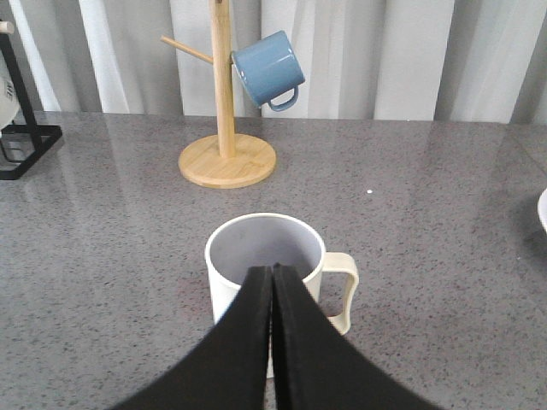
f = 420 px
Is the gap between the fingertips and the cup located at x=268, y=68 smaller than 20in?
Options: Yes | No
Yes
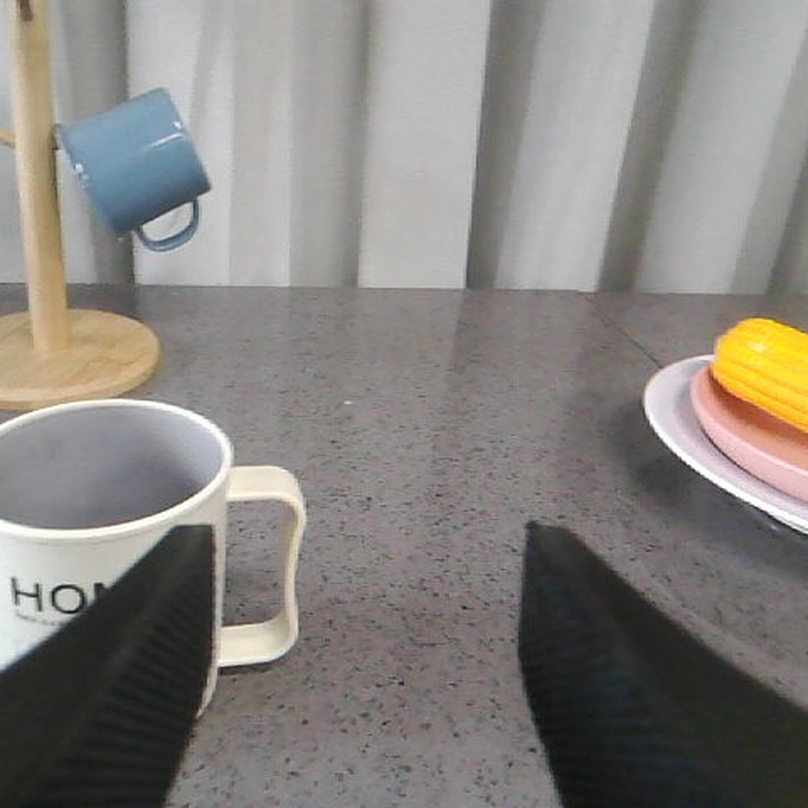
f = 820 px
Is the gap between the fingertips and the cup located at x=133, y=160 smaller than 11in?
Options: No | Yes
No
